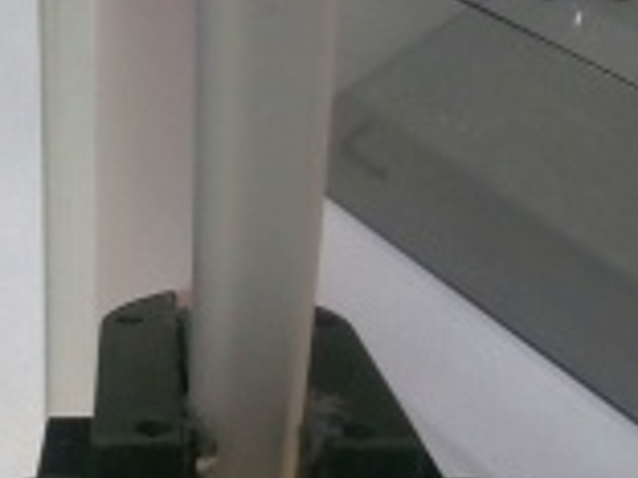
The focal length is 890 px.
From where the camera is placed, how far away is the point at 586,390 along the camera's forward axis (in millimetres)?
262

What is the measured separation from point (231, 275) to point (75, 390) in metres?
0.109

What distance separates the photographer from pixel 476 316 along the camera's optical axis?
27.7 centimetres

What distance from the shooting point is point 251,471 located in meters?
0.079

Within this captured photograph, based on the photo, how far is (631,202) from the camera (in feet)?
1.003

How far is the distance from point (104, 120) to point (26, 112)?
190mm

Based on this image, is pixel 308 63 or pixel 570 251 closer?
pixel 308 63

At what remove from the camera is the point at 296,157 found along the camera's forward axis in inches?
2.74

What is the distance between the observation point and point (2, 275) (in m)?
0.285

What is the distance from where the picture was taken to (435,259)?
290 millimetres

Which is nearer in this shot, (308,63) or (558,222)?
(308,63)

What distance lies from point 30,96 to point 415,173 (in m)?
0.151

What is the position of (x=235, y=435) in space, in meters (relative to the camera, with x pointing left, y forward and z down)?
(0.007, 0.077, 0.017)

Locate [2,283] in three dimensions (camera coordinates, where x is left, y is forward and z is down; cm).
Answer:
(10.5, 28.4, 1.4)

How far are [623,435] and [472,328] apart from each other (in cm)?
4.9

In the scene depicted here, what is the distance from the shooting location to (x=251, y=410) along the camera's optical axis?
0.077 meters

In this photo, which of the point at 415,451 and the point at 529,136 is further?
the point at 529,136
